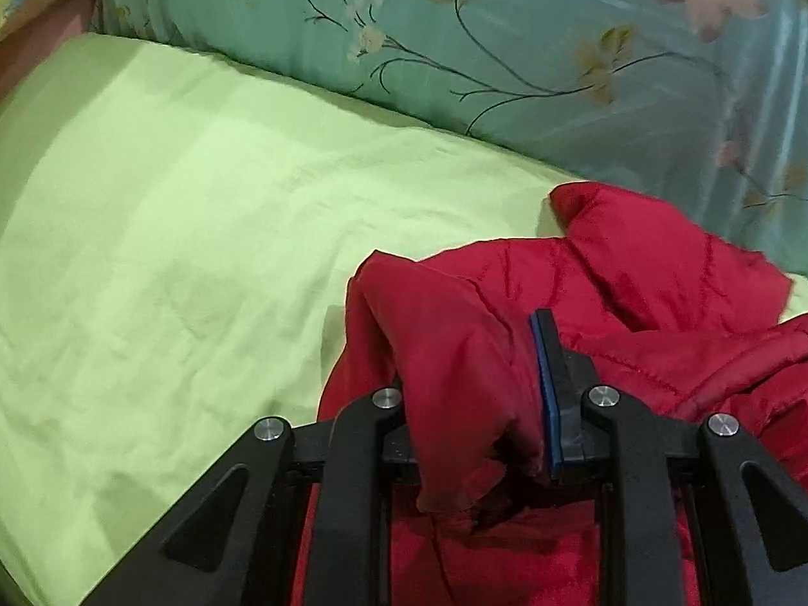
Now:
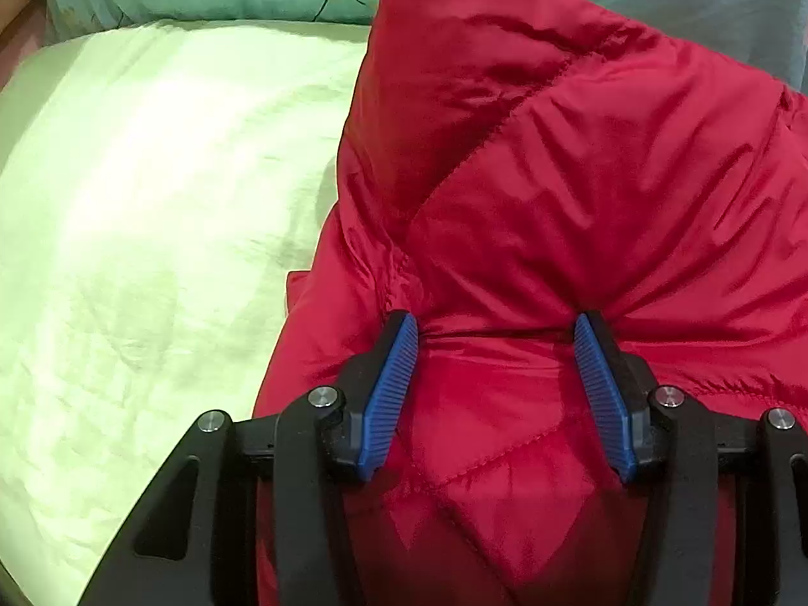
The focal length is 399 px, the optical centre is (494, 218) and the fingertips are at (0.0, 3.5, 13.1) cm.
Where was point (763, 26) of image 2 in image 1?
[680, 152]
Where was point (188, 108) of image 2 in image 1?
[249, 146]
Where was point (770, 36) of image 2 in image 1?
[685, 159]
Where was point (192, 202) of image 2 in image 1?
[258, 222]
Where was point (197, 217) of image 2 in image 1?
[264, 234]
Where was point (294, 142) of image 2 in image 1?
[339, 197]
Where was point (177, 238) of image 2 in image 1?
[247, 246]
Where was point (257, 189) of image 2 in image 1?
[312, 224]
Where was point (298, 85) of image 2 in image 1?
[341, 153]
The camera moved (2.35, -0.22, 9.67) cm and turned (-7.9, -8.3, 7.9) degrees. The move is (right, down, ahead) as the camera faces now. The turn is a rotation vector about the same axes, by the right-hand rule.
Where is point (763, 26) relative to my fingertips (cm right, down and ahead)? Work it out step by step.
Same point in image 1: (680, 152)
Lens distortion: too large to triangulate
Depth ≈ 19.9 cm
Right of the camera ≈ 18.1 cm
Down from the camera ≈ -12.9 cm
From the fingertips = (right, down, depth) − fingertips = (18.1, -12.9, 19.9) − (0.0, 3.5, 13.1) = (18.1, -16.4, 6.8) cm
Would closing now pinch that exact spot? no
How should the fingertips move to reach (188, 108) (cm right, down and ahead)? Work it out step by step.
Same point in image 1: (249, 146)
Lens distortion: too large to triangulate
Depth ≈ 17.2 cm
Right of the camera ≈ -17.5 cm
Down from the camera ≈ -6.3 cm
From the fingertips = (right, down, depth) − fingertips = (-17.5, -6.3, 17.2) − (0.0, 3.5, 13.1) = (-17.5, -9.8, 4.1) cm
Would closing now pinch that exact spot? no
